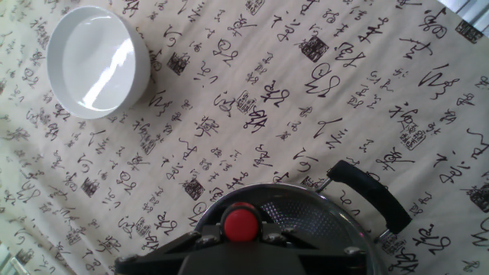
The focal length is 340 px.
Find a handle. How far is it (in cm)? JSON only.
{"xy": [344, 173], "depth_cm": 41.1}
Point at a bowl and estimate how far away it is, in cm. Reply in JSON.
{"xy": [97, 58], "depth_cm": 62.0}
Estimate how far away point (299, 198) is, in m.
0.46
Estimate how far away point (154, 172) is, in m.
0.63
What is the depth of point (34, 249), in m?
0.71
